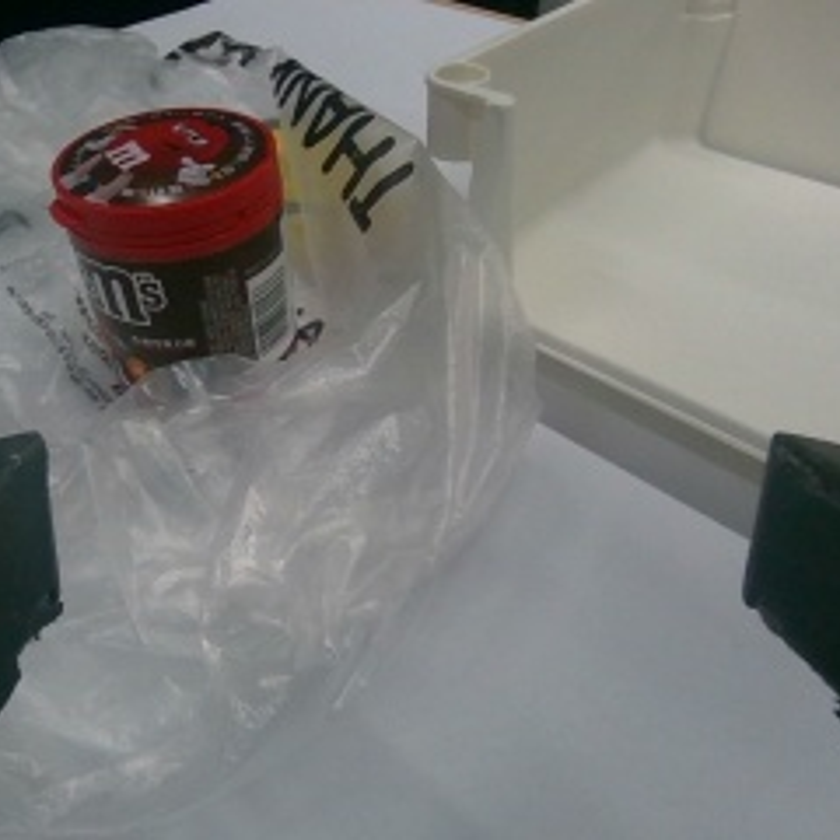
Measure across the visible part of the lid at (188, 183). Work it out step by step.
Real size ≈ 6.1 cm
Opposite edges: (54, 183), (278, 183)
Apparent size = 278 - 54 = 224 px
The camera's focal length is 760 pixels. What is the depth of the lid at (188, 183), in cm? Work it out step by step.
Depth = focal length * real size / apparent size = 760 * 6.1 / 224 = 20.7 cm
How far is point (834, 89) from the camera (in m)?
0.31
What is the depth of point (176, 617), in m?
0.17
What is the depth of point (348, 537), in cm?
17.1
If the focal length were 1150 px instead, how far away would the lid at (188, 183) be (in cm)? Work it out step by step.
Depth = focal length * real size / apparent size = 1150 * 6.1 / 224 = 31.3 cm
